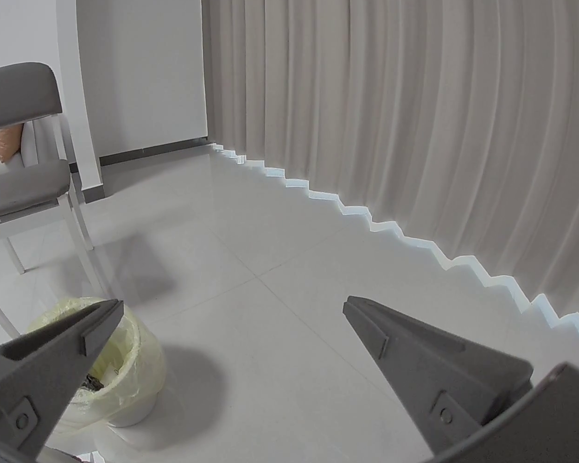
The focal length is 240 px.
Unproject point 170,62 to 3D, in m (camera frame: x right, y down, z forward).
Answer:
(-1.002, -1.489, 1.604)

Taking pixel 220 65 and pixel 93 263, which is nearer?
pixel 93 263

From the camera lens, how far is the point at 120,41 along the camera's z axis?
121.9 cm

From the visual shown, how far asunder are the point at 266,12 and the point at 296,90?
1.881 feet

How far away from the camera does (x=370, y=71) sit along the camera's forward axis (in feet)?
3.062

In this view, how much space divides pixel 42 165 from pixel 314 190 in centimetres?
134.0

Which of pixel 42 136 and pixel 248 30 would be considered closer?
pixel 42 136

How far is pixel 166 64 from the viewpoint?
1592 mm

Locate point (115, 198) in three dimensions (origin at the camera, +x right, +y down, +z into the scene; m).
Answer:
(-1.065, -0.171, 1.226)

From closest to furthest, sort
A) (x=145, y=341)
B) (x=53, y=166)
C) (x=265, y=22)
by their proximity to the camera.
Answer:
(x=145, y=341) → (x=53, y=166) → (x=265, y=22)

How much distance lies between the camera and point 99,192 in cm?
116.3

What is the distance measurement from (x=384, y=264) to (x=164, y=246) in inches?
35.83

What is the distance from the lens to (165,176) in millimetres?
1565

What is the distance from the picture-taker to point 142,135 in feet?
5.796

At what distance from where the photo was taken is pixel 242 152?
1.857m

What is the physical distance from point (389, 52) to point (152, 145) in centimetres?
201.2

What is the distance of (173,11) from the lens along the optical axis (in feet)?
4.509

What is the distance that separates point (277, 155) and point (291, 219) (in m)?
0.622

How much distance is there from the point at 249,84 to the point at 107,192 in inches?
49.77

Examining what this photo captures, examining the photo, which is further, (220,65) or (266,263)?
(220,65)

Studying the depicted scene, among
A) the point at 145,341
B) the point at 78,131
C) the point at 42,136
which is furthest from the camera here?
the point at 78,131

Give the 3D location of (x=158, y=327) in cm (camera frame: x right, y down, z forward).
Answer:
(-37.0, 30.3, 63.8)

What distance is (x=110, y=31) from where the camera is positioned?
3.674 feet
